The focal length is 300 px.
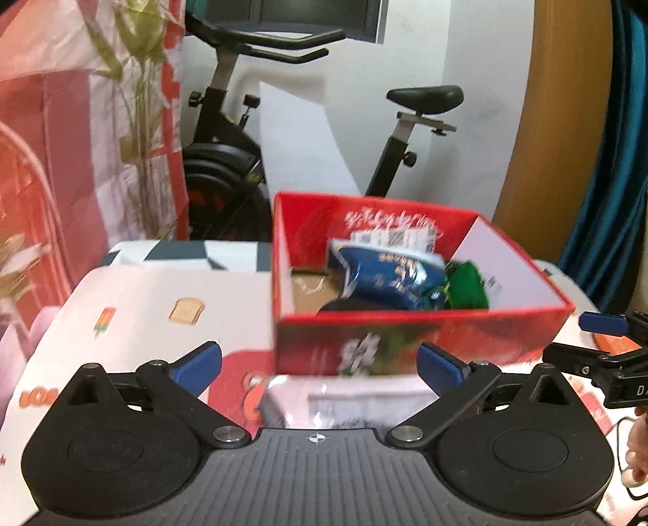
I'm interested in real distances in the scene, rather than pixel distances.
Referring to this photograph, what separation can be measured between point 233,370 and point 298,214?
20.8cm

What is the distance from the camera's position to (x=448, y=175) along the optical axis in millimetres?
1021

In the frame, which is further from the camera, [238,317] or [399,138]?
[399,138]

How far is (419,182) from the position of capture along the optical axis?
4.076ft

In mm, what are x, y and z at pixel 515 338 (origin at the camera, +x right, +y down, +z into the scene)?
(185, 63, 236)

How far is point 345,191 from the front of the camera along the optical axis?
957 millimetres

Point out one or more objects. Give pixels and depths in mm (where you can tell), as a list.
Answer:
- exercise bike (243, 134): 825 mm
- clear plastic-wrapped packet (348, 401)
- green soft pouch (468, 285): 345 mm
- red cardboard box (421, 336)
- blue snack bag (385, 275): 349 mm

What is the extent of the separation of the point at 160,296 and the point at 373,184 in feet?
2.533

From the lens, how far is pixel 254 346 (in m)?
0.328

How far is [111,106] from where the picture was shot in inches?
14.45

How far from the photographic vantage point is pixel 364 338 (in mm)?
205

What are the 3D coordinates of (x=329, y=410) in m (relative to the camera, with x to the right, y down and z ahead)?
(0.007, 0.101, 0.204)

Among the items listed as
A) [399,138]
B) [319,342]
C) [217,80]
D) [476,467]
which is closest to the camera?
[476,467]

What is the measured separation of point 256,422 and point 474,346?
20.5 centimetres

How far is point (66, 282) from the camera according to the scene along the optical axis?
12.95 inches

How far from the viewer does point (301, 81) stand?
0.971m

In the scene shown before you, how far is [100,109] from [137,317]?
1.122 feet

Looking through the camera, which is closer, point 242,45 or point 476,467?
point 476,467
